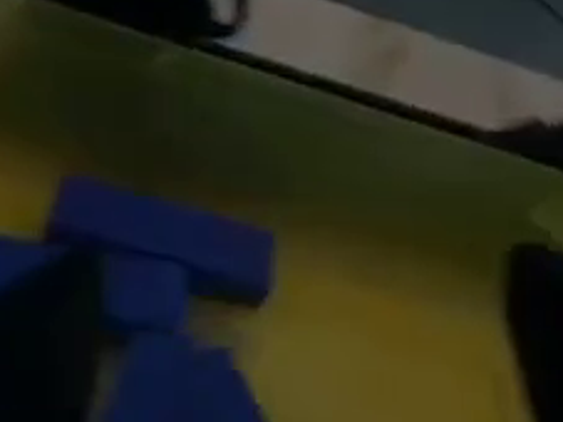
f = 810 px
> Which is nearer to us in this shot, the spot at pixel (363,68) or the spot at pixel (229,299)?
The spot at pixel (229,299)
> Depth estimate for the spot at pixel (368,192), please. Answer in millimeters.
276 millimeters
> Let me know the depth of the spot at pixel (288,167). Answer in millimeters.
270 millimeters
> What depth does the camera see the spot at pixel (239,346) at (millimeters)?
246 millimeters
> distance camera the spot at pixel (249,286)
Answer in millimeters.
251 millimeters
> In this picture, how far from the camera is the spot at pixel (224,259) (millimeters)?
251 millimeters
